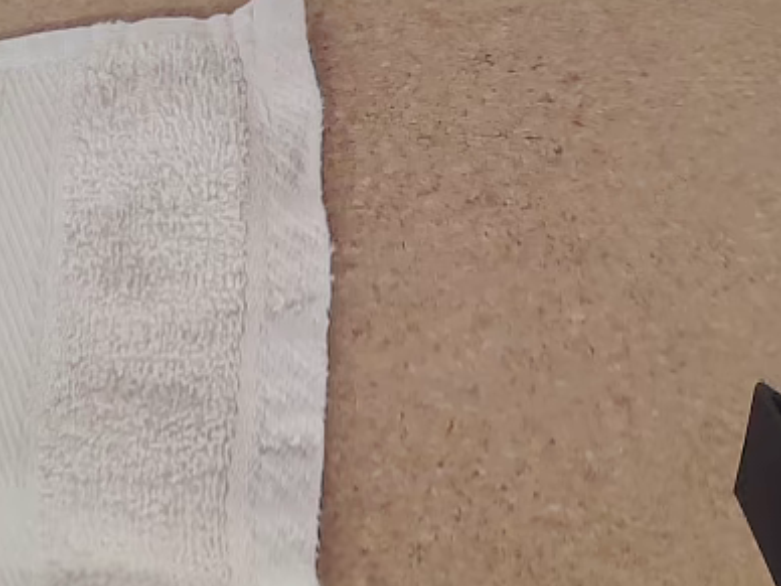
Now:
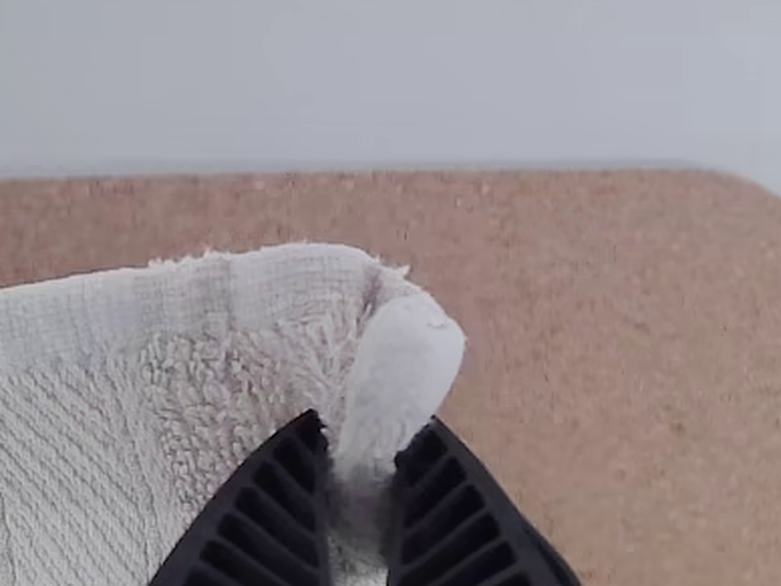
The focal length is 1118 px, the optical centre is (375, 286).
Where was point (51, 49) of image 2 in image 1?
out of view
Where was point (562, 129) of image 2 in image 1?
out of view
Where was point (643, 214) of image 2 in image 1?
out of view
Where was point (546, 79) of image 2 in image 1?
out of view
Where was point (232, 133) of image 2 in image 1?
out of view
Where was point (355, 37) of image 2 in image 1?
out of view
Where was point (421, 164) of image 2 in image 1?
out of view
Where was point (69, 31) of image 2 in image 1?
out of view
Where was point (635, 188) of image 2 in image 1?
out of view
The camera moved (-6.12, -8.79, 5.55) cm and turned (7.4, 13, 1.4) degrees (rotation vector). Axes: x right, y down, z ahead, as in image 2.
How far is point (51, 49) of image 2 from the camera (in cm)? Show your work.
In image 1: out of view, so can't triangulate
Depth by eye ≈ 25.3 cm
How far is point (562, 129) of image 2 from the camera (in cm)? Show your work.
In image 1: out of view, so can't triangulate
Depth by eye ≈ 24.1 cm
